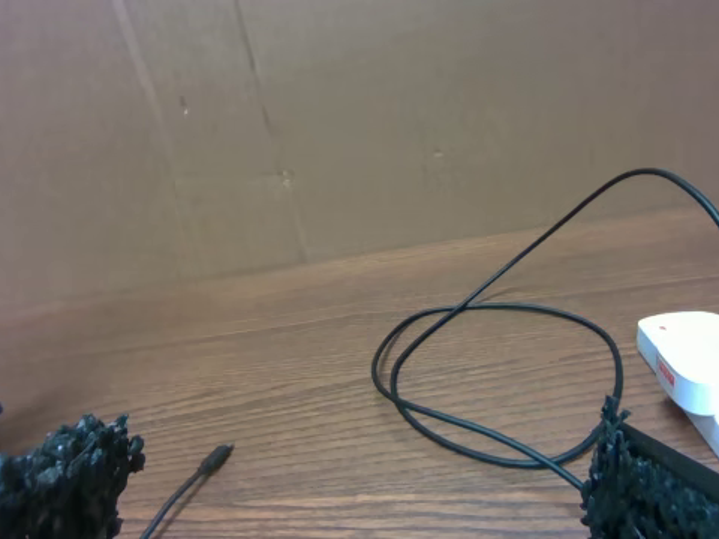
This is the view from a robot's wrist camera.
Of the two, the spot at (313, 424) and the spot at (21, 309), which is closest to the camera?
That's the spot at (313, 424).
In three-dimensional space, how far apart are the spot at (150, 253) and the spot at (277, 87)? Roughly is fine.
It comes to 30 cm.
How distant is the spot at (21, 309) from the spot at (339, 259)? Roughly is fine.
I'd say 50 cm.
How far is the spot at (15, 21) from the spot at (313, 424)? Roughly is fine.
~60 cm
